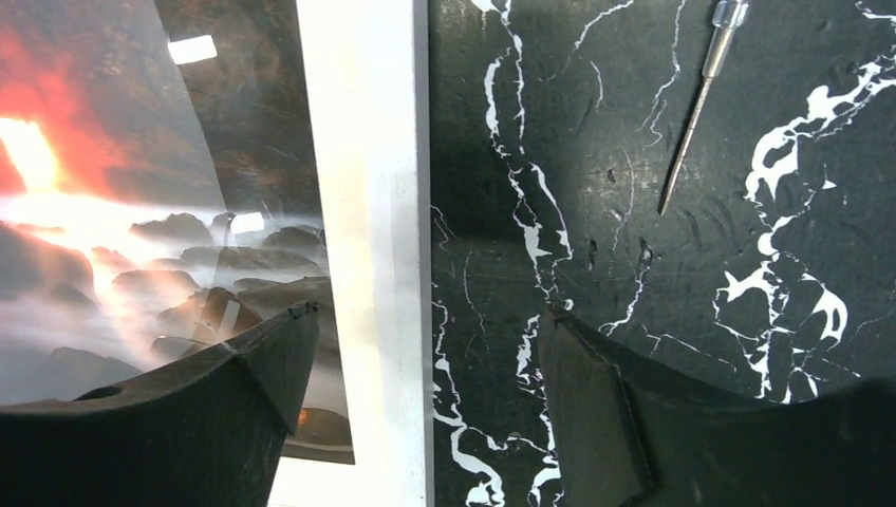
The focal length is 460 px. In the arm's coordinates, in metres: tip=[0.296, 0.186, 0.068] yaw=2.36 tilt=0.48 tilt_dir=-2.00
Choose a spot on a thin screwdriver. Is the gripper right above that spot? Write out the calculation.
Thin screwdriver: at (723, 20)
Where the gripper would land: (451, 246)
Gap right in the picture ≈ 0.090 m
Gap up in the picture ≈ 0.087 m
Picture right, in the arm's axes = (cos(yaw), sin(yaw)) = (cos(2.36), sin(2.36)) = (-0.710, 0.704)
Picture up, in the arm's axes = (-sin(yaw), cos(yaw)) = (-0.704, -0.710)
Move = gap right × picture right + gap up × picture up = 0.090 × (-0.710, 0.704) + 0.087 × (-0.704, -0.710) = (-0.125, 0.002) m
Target = tip + move = (0.296, 0.186) + (-0.125, 0.002) = (0.171, 0.188) m
Distance to move = √((-0.125)² + 0.002²) = 0.125 m
Lined up (within 0.02 m)? 0.125 ≥ 0.02, so no
